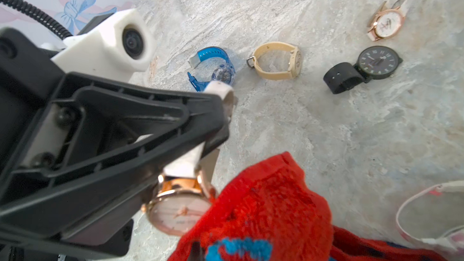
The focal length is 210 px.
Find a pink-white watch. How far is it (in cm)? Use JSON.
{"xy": [448, 216], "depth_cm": 18.7}
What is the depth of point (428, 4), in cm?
25.3
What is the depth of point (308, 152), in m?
0.251
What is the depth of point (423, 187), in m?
0.200
